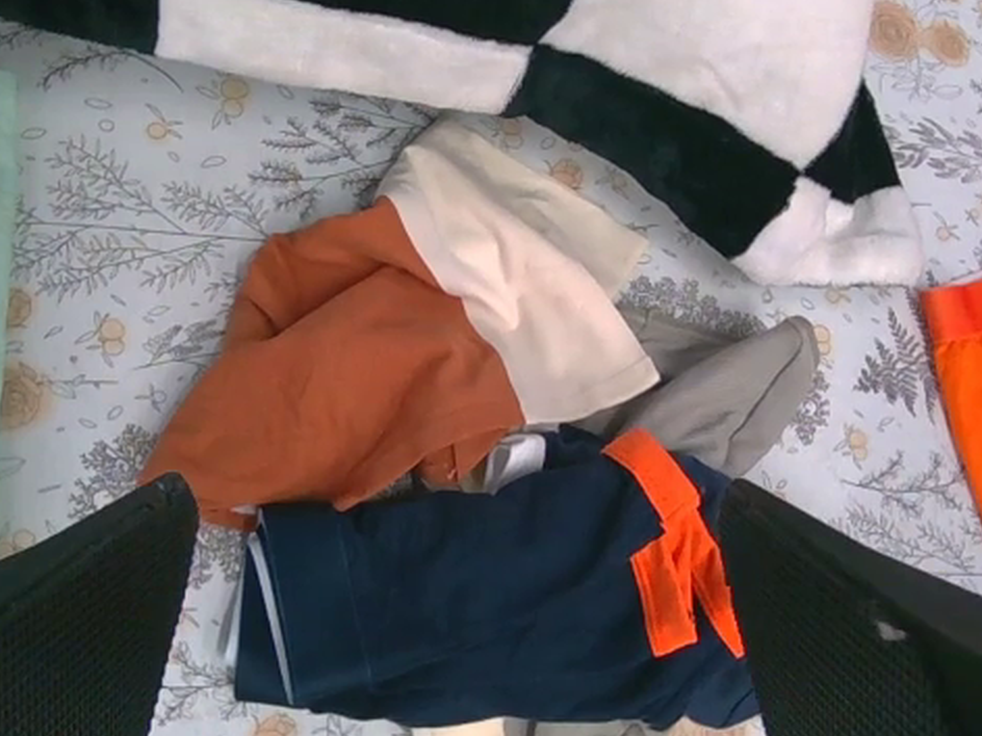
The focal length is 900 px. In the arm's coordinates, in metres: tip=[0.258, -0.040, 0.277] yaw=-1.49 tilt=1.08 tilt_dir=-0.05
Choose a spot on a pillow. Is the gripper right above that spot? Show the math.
Pillow: at (635, 7)
Going straight down, the gripper lands at: (331, 527)
Gap right in the image ≈ 0.103 m
Gap up in the image ≈ 0.199 m
Image right, in the arm's axes = (cos(yaw), sin(yaw)) = (cos(-1.49), sin(-1.49)) = (0.081, -0.997)
Image up, in the arm's axes = (-sin(yaw), cos(yaw)) = (0.997, 0.081)
Move = gap right × image right + gap up × image up = 0.103 × (0.081, -0.997) + 0.199 × (0.997, 0.081) = (0.207, -0.087) m
Target = tip + move = (0.258, -0.040) + (0.207, -0.087) = (0.465, -0.127) m
Distance to move = √(0.207² + (-0.087)²) = 0.225 m
Lined up (within 0.02 m)? 0.225 ≥ 0.02, so no
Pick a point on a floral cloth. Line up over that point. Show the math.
Floral cloth: at (184, 156)
Going straight down, the gripper lands at: (331, 527)
Gap right in the image ≈ -0.072 m
Gap up in the image ≈ 0.172 m
Image right, in the arm's axes = (cos(yaw), sin(yaw)) = (cos(-1.49), sin(-1.49)) = (0.081, -0.997)
Image up, in the arm's axes = (-sin(yaw), cos(yaw)) = (0.997, 0.081)
Move = gap right × image right + gap up × image up = -0.072 × (0.081, -0.997) + 0.172 × (0.997, 0.081) = (0.166, 0.086) m
Target = tip + move = (0.258, -0.040) + (0.166, 0.086) = (0.424, 0.046) m
Distance to move = √(0.166² + 0.086²) = 0.187 m
Lined up before the move (within 0.02 m)? 0.187 ≥ 0.02, so no
